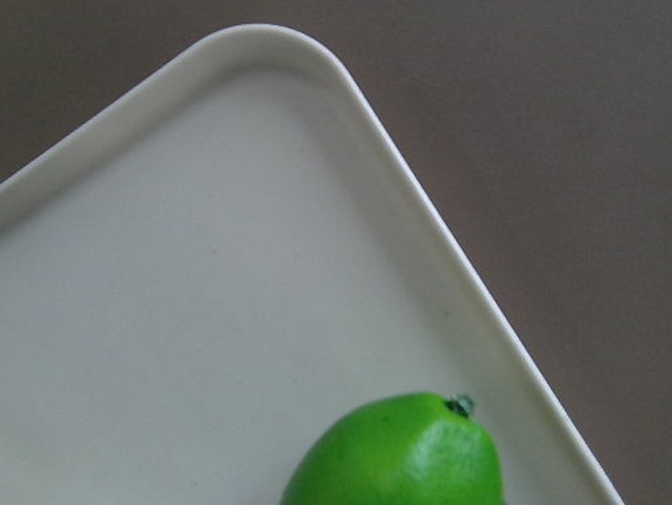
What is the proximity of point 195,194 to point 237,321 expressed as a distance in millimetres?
43

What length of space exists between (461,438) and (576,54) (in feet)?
0.379

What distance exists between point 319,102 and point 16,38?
107 millimetres

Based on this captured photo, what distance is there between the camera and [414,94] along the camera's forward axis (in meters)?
0.188

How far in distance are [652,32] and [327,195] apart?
106 mm

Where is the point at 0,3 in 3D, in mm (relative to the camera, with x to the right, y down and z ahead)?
(-114, -85, 202)

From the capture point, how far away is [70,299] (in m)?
0.201

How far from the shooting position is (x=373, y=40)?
0.620ft

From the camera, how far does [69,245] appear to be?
0.200 meters

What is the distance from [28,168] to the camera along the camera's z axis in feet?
0.614

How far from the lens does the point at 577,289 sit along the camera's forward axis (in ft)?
0.604

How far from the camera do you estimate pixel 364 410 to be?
170 mm

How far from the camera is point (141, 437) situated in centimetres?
19.9

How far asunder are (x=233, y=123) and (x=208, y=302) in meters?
0.058

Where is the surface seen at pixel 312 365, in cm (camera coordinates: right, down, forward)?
(-0.7, 3.6, 19.2)

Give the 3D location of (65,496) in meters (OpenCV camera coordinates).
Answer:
(-0.092, 0.083, 0.203)

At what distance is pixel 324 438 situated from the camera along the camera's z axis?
171 mm

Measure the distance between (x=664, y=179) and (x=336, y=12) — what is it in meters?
0.110
